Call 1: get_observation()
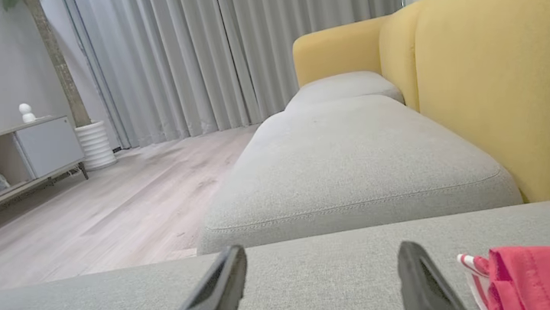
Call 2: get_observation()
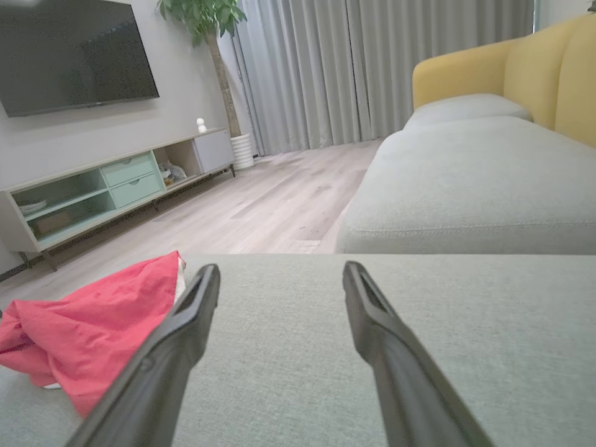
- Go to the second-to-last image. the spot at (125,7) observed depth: 374.8 cm.
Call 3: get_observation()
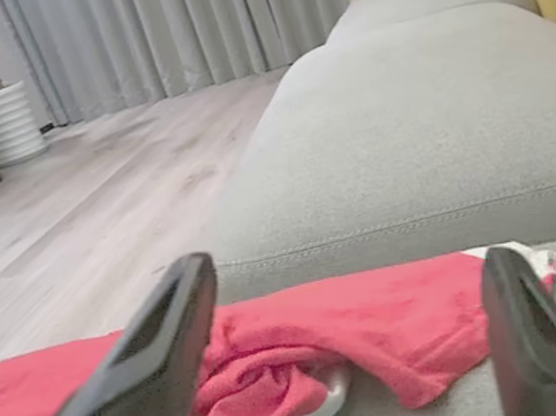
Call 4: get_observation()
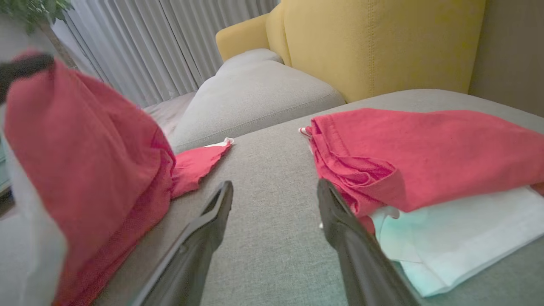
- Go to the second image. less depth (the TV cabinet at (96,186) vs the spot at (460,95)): The TV cabinet at (96,186).
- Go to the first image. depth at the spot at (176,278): 39.8 cm.
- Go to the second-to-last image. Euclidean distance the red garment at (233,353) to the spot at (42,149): 342.3 cm.
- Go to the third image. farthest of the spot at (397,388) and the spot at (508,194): The spot at (508,194).
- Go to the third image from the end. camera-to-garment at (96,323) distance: 30.5 cm.
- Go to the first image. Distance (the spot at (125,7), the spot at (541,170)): 385.1 cm.
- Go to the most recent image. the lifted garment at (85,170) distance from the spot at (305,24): 97.8 cm.
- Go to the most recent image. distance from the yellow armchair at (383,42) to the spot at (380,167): 46.7 cm.
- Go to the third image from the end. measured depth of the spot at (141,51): 250.7 cm.
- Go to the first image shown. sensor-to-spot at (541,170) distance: 54.6 cm.
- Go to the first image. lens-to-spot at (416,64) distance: 151.0 cm.
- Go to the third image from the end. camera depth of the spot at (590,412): 16.7 cm.
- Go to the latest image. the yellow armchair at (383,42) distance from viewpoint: 47.3 cm.
